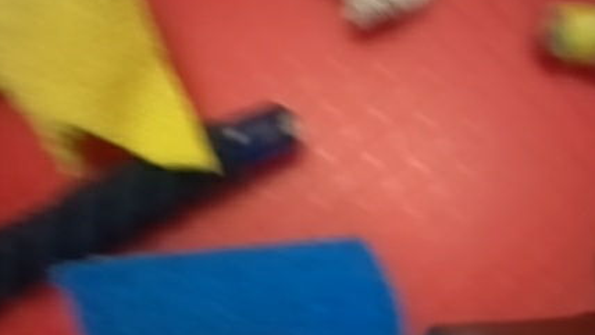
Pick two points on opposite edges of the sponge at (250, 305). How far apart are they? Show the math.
True size: about 7.1 cm
Opposite edges: (78, 317), (394, 295)
Apparent size = sqrt((394 - 78)^2 + (317 - 295)^2) = 317 px
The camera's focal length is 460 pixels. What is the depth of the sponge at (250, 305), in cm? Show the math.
Depth = focal length * true size / apparent size = 460 * 7.1 / 317 = 10.3 cm
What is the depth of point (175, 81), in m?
0.117
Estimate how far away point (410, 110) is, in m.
0.118
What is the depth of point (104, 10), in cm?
10.5
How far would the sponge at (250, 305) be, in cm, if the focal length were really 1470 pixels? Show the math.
Depth = focal length * true size / apparent size = 1470 * 7.1 / 317 = 32.9 cm
